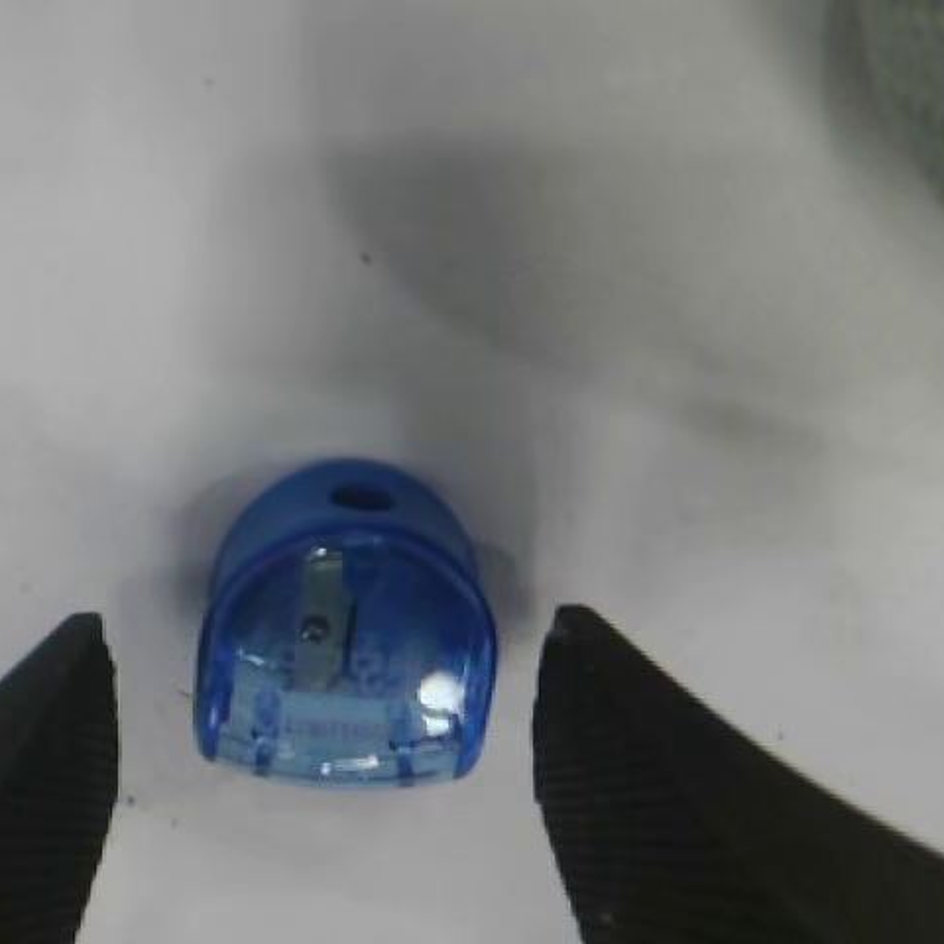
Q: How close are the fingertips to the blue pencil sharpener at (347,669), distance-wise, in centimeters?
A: Something like 0.5 centimeters.
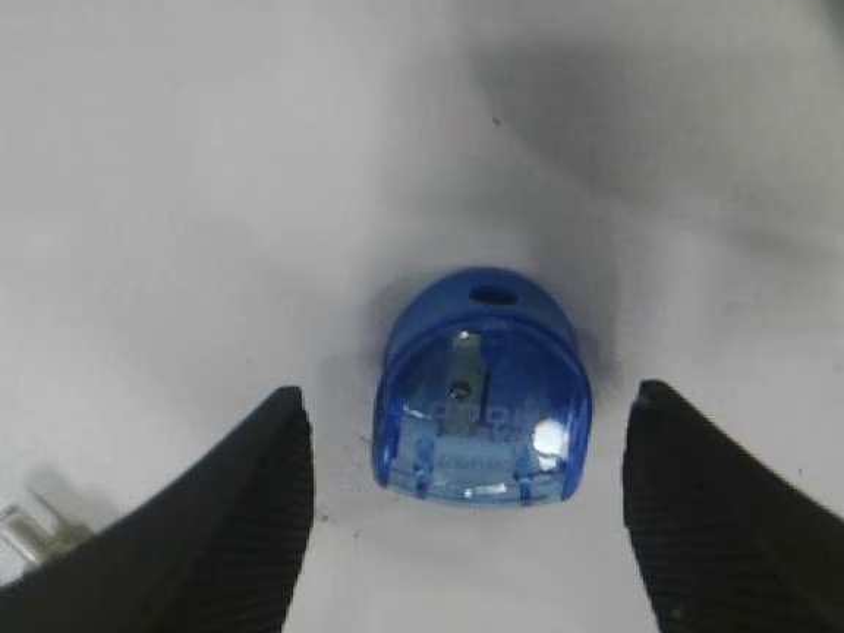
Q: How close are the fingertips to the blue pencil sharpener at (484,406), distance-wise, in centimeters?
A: Something like 0.4 centimeters.
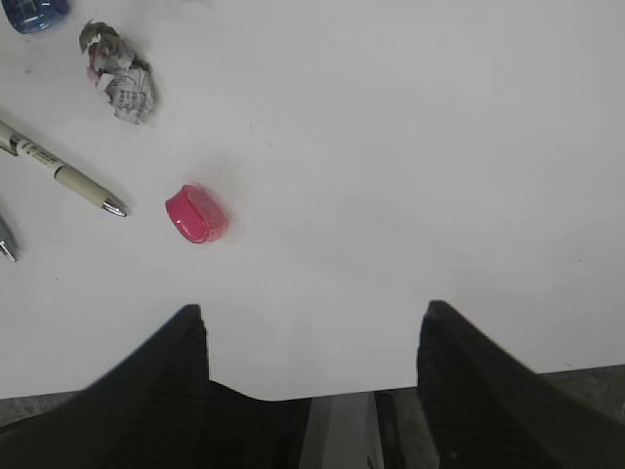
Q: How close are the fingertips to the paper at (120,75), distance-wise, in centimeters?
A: Something like 26.1 centimeters.
